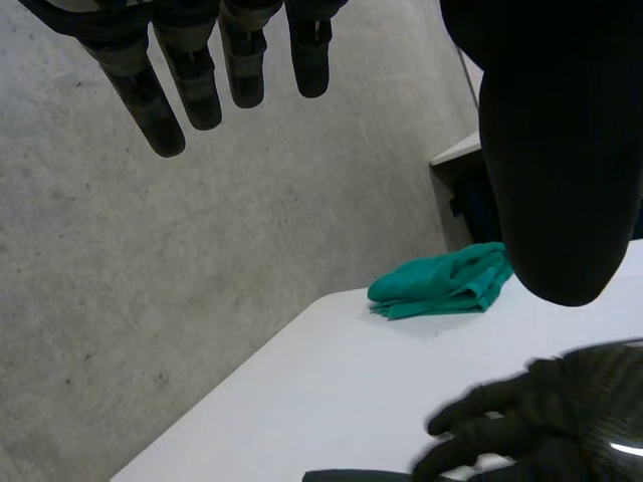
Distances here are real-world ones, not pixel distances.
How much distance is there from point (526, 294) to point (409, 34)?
1.684 meters

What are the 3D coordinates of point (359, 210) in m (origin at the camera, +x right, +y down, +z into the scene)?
(0.113, -0.105, 1.216)

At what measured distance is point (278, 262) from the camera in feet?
2.980

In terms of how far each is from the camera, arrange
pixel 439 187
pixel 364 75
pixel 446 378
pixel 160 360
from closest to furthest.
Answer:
pixel 446 378 < pixel 160 360 < pixel 364 75 < pixel 439 187

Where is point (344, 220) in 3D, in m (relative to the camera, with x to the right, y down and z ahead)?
(0.062, -0.069, 1.143)

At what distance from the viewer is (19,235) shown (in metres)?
0.536

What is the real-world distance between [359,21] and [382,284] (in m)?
1.168

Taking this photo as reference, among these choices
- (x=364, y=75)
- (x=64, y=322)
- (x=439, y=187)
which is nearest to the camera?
(x=64, y=322)

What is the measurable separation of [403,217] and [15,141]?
114.4 centimetres

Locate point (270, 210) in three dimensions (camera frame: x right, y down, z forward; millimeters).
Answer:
(-121, -79, 922)

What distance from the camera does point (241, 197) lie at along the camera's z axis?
861mm

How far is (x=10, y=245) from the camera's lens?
1.727 ft

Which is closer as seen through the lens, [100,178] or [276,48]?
[100,178]

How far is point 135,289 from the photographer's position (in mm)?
642

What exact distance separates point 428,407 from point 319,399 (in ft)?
0.528

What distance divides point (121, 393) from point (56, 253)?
22.9 cm

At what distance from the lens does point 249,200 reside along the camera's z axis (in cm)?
87.8

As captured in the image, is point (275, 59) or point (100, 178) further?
point (275, 59)

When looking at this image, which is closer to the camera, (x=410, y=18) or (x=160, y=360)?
(x=160, y=360)

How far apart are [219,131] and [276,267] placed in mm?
325

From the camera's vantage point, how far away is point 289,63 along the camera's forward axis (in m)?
1.088

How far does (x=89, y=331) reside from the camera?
1.900 feet

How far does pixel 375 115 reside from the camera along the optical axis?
1418 mm
